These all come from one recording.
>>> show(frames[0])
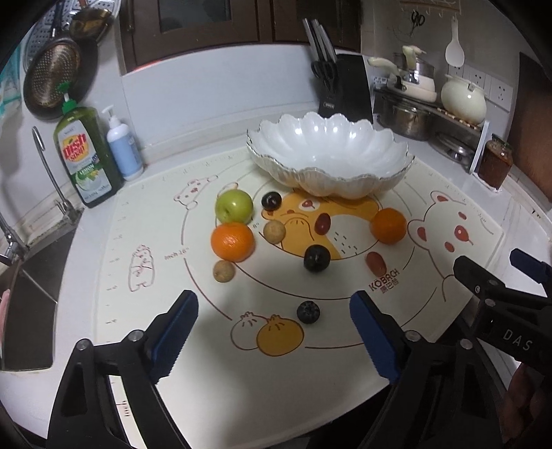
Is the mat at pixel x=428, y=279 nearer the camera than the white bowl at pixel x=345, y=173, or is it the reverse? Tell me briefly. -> The mat, it seems.
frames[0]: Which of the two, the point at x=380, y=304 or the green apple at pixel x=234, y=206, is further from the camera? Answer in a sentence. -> The green apple at pixel x=234, y=206 is more distant.
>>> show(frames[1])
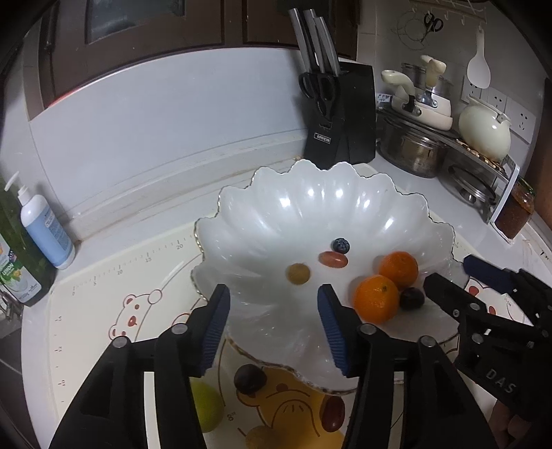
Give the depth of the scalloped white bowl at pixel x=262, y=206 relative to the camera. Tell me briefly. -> About 27.0 centimeters.
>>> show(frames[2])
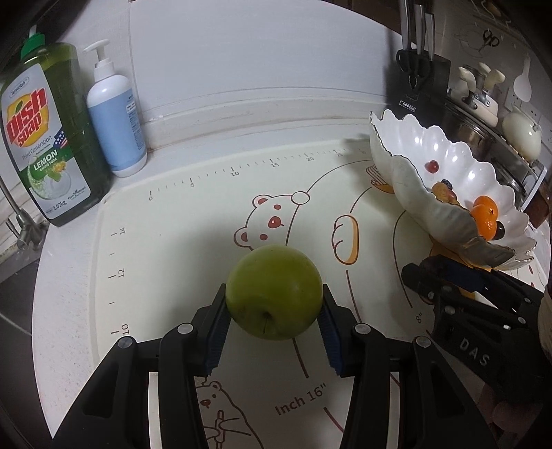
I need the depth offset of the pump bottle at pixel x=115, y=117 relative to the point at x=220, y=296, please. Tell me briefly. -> 6.1 centimeters behind.
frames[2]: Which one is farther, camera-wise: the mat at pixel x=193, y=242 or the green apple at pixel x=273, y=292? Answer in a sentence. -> The mat, it's more distant.
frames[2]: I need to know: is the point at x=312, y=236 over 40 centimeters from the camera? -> Nope.
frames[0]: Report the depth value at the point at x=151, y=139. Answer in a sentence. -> The point at x=151, y=139 sits about 42.9 centimeters away.
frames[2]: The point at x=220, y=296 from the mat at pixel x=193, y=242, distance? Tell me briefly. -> Just about 8.2 centimeters.
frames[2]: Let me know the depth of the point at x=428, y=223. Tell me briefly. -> Around 15.4 centimeters.
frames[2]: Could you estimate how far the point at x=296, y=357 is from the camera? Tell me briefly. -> Maybe 11.7 centimeters.
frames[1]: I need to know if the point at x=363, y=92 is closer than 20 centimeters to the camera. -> Nope.
